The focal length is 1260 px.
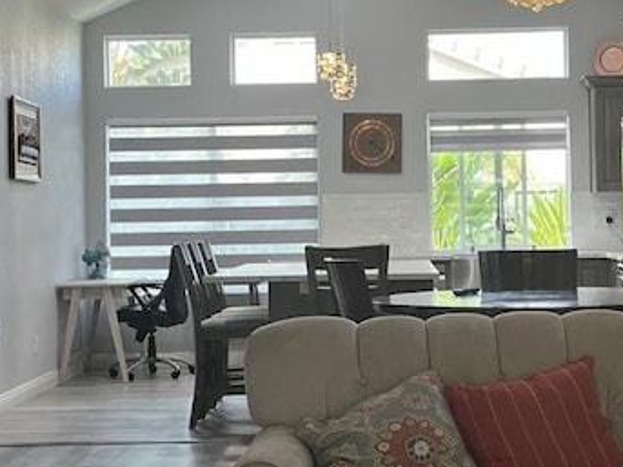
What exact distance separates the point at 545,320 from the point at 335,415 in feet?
2.25

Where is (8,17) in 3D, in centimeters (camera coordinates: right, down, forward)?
(-206, -147, 860)

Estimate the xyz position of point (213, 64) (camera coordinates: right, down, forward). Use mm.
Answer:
(-867, -1495, 11105)

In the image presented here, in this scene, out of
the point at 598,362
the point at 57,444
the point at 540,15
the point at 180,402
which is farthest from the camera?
the point at 540,15

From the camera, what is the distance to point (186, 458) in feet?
21.4

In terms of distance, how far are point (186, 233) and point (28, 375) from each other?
2505 mm

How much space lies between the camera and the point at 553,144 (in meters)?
10.9

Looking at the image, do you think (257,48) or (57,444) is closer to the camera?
(57,444)

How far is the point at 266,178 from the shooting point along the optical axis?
11147 mm

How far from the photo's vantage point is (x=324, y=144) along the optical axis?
1104 centimetres

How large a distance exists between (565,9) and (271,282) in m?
4.52

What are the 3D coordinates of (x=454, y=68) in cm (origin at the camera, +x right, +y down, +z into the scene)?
(126, -146, 1098)

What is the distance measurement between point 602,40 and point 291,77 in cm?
275

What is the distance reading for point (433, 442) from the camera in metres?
3.38

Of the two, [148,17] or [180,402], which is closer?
[180,402]

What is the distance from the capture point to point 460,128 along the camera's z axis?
1097 cm

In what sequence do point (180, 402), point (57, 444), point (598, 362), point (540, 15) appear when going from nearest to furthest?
point (598, 362)
point (57, 444)
point (180, 402)
point (540, 15)

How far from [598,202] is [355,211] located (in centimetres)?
211

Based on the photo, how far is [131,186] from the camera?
11239mm

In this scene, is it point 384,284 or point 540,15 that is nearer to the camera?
point 384,284

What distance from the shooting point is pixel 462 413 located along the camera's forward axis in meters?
3.48

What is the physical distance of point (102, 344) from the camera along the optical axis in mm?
11066

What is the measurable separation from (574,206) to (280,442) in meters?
7.83
